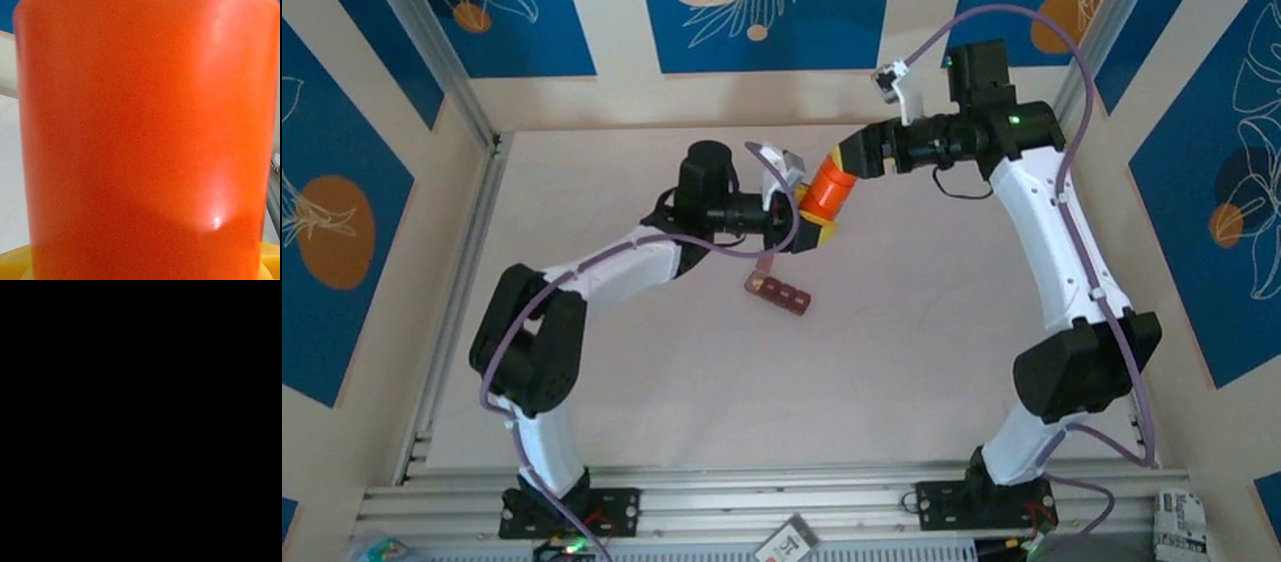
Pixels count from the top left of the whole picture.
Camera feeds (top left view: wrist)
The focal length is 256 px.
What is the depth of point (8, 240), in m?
0.323
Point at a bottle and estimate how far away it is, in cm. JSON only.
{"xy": [148, 152], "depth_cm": 4.7}
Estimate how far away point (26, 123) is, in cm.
5.3
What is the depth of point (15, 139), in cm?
48.0
